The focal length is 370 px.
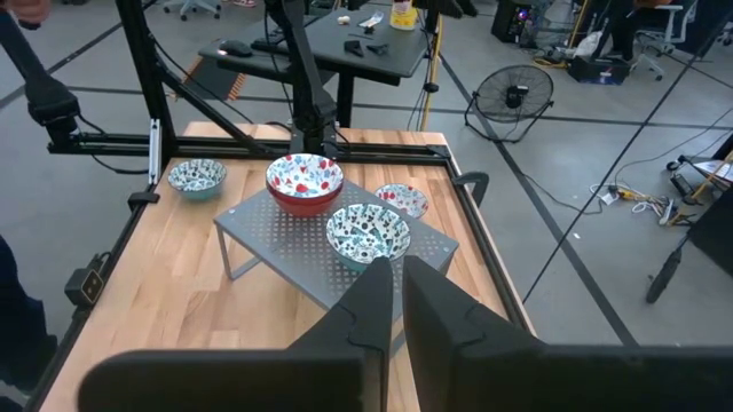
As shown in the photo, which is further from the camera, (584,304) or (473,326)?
(584,304)

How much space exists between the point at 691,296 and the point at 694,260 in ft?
1.083

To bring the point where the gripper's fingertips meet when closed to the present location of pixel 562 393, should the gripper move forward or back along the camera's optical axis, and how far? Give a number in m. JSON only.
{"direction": "back", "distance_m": 0.072}

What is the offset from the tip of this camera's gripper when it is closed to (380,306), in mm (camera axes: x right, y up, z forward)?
(-7, -1, -35)

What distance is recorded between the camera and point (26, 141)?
228.7 centimetres

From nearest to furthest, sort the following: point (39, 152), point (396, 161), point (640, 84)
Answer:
point (396, 161) < point (39, 152) < point (640, 84)

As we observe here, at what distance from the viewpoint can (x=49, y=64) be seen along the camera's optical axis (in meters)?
2.994

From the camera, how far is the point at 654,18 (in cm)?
427.9

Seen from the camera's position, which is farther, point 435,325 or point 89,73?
point 89,73

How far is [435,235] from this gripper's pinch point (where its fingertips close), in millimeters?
512

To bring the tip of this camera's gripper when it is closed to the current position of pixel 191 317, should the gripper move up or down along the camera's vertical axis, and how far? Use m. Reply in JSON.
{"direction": "down", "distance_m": 0.163}

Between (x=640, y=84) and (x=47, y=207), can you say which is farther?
(x=640, y=84)

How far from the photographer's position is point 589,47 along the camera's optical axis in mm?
4143

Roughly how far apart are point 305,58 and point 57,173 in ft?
6.745

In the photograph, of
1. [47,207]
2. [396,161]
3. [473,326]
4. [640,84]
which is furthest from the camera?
[640,84]

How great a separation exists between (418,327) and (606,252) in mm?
2397

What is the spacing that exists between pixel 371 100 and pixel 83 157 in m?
2.094

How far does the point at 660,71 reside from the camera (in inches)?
171.42

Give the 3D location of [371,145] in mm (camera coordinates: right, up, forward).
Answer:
(20, 179, 1056)

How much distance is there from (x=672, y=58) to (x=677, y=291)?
4.561m

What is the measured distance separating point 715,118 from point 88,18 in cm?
644.9

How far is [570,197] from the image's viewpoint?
2426 millimetres

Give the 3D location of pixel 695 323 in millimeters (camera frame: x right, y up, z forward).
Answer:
(1578, -545, 1750)

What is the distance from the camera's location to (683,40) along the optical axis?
180.78 inches

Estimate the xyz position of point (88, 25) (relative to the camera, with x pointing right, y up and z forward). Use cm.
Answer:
(-279.1, 185.6, 371.7)

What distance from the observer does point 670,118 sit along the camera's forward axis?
3.541m

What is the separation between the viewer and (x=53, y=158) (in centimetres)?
219.1
